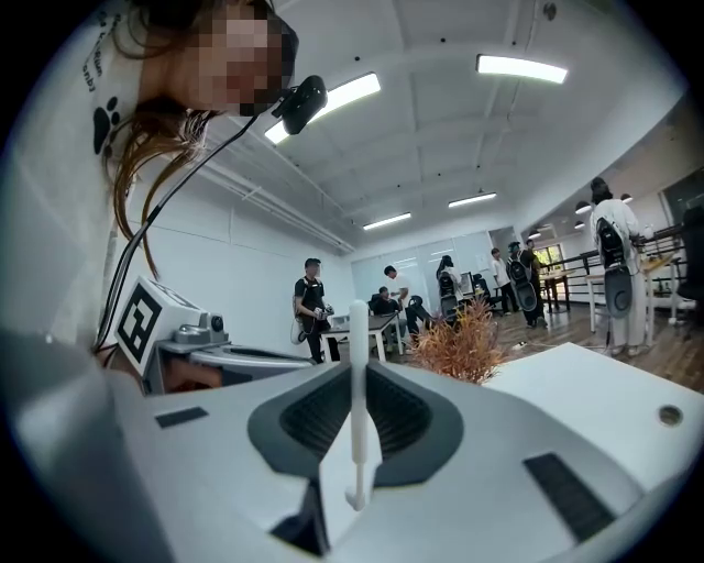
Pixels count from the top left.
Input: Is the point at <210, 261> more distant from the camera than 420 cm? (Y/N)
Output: N.
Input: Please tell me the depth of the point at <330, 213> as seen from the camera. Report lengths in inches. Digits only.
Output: 175.5
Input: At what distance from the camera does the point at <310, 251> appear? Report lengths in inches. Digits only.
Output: 153.1
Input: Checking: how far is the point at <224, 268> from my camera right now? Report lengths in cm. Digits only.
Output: 197.6
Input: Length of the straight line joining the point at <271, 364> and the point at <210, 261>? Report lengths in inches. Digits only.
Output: 99.2
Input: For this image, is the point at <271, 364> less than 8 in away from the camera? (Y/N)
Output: Y.
